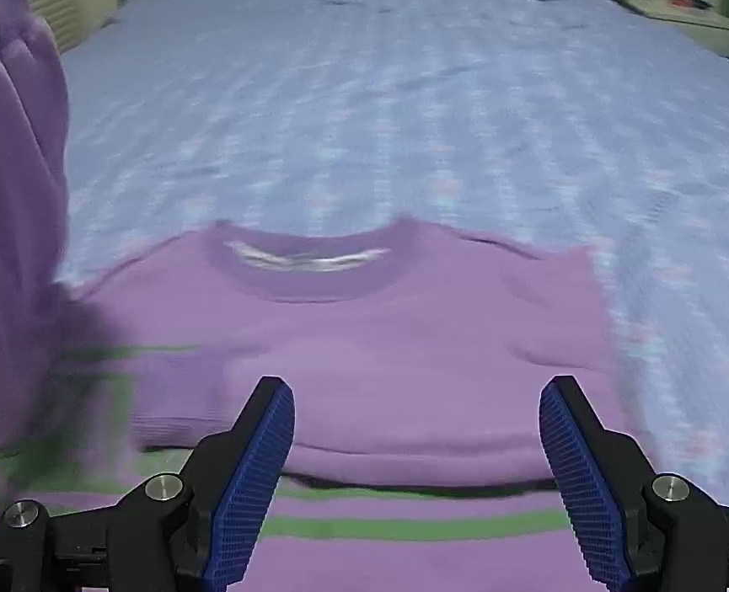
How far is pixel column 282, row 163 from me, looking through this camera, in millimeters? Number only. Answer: 464
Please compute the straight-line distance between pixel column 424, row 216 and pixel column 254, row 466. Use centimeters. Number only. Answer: 31.7
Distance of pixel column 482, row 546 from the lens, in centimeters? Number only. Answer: 21.4
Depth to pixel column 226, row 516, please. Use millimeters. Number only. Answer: 76
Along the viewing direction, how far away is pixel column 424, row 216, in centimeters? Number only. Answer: 38.9
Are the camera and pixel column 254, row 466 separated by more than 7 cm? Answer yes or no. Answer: Yes.
